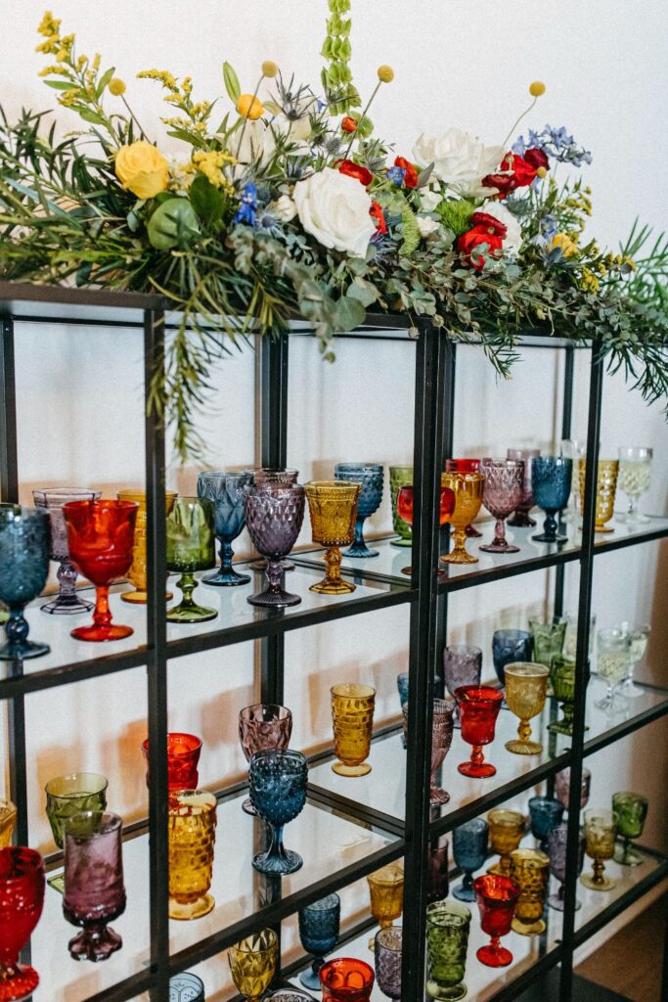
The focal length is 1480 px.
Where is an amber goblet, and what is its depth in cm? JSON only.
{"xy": [333, 528], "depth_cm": 183.1}
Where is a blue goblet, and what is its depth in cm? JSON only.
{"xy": [278, 803], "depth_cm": 177.5}
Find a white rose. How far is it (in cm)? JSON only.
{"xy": [459, 159], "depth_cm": 185.4}
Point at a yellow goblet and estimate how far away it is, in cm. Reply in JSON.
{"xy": [191, 852], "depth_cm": 170.4}
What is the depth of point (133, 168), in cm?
152.9
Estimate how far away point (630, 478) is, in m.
2.42
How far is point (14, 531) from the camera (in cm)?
147.9
